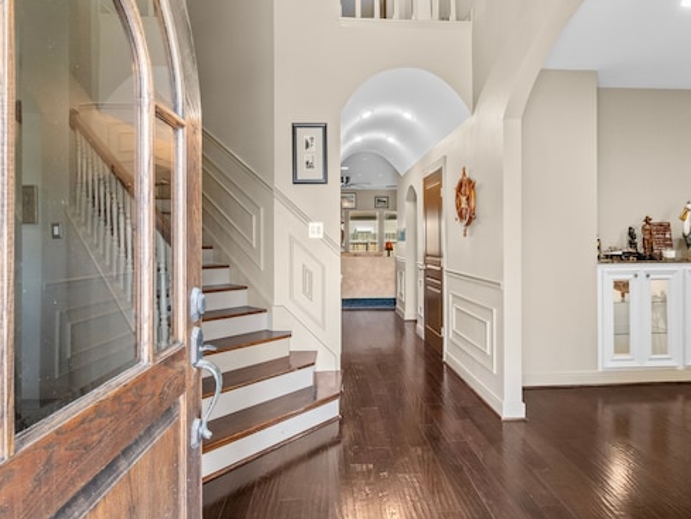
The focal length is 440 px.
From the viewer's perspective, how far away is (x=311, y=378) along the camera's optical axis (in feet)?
10.1

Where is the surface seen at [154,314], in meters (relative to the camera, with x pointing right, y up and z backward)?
(-0.41, -0.12, -0.96)

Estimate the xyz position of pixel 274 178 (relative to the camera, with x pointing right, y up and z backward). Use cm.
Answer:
(-54, 62, -336)

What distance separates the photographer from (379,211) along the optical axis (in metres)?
9.42

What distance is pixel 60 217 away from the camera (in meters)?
0.89

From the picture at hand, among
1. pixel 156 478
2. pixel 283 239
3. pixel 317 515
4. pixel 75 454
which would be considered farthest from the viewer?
pixel 283 239

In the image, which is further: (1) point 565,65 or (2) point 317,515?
(1) point 565,65

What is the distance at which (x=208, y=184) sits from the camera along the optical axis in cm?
364

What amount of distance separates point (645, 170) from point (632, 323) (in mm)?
1439

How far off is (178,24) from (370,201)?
839cm

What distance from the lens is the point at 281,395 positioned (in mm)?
2878

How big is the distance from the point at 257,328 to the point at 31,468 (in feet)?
9.02

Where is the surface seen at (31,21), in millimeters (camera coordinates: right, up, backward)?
(-482, 366, -681)

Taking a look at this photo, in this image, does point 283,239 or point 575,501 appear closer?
point 575,501

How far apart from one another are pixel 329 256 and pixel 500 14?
208 centimetres

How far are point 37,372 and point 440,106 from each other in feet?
12.8

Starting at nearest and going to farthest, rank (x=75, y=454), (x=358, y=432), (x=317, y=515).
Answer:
(x=75, y=454) < (x=317, y=515) < (x=358, y=432)

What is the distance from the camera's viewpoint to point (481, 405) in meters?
3.31

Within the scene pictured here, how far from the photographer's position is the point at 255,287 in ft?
11.3

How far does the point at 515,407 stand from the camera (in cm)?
301

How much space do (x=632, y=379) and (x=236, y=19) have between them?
14.6 feet

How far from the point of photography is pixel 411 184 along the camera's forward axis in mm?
6427

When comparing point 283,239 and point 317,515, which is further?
point 283,239
